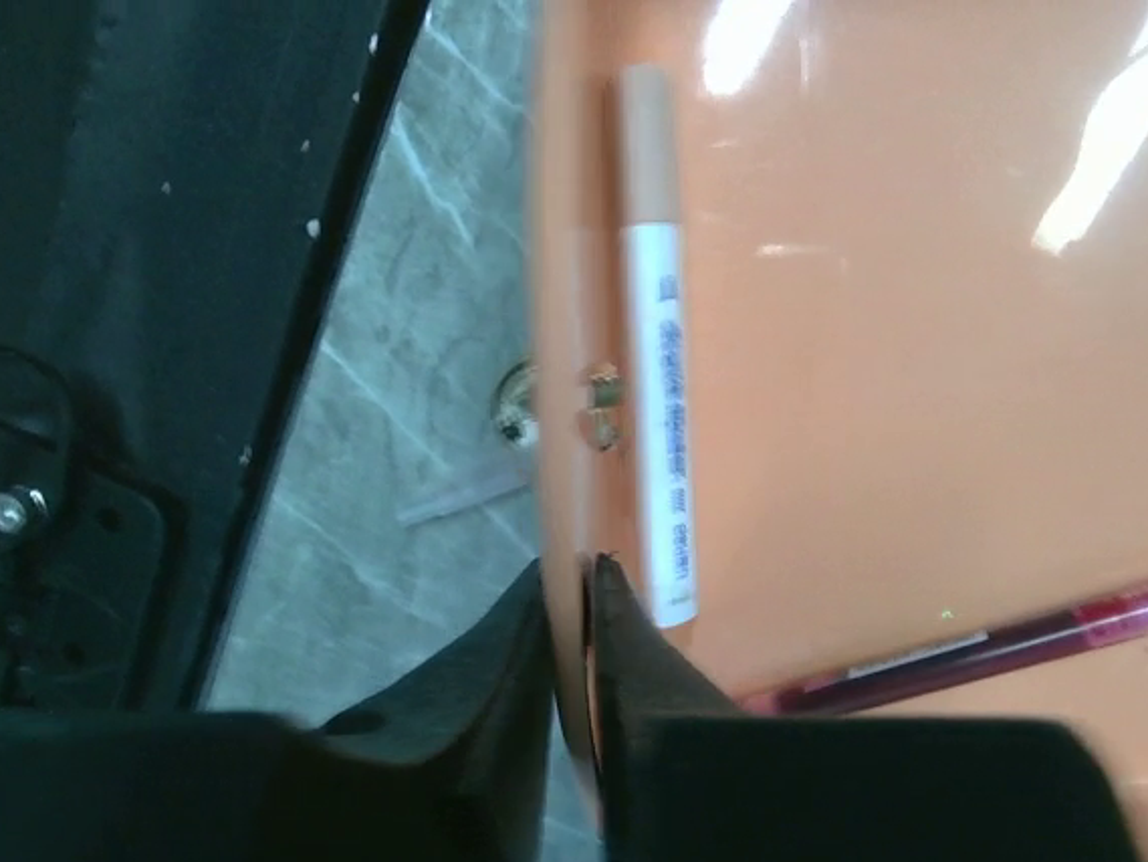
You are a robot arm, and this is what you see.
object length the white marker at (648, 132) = 115 millimetres
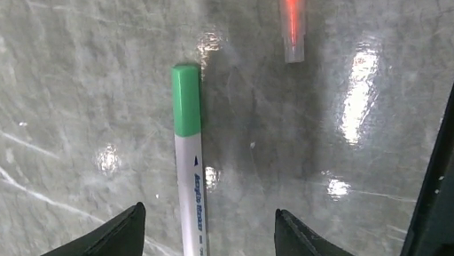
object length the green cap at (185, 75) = 32 millimetres
